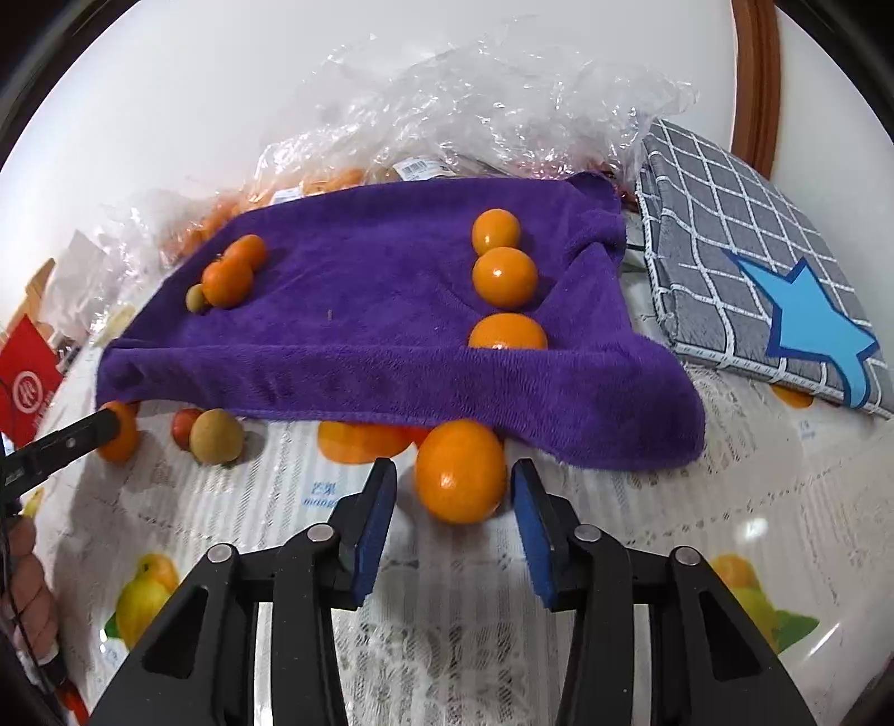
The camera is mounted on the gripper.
(1) Give me the width of the small orange at 461,464, please. A rough figure will do. Spell it out.
Solution: three centimetres
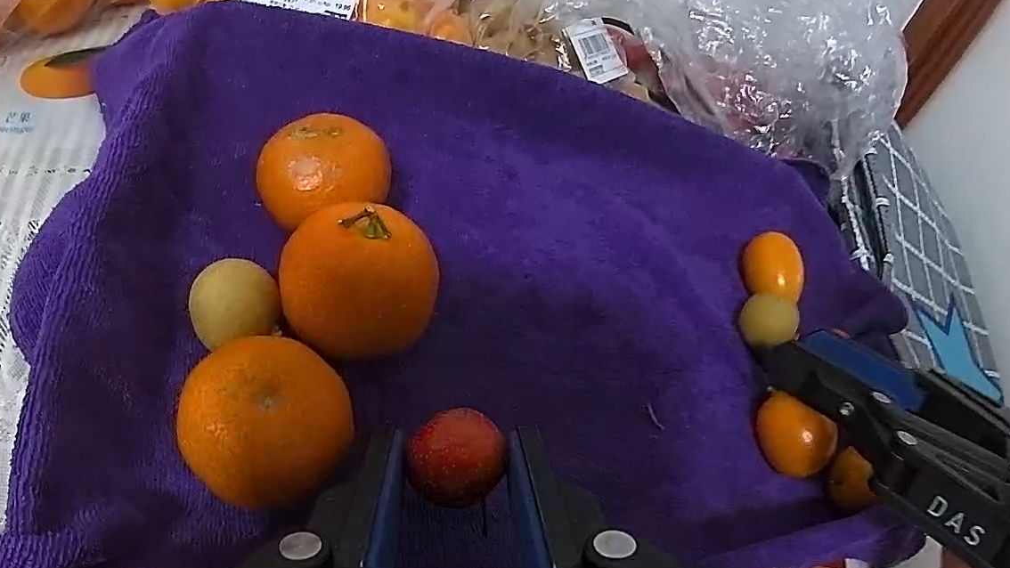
(2) Give me the width of the small red fruit, please. A rough figure will do. Spell it out.
Solution: two centimetres
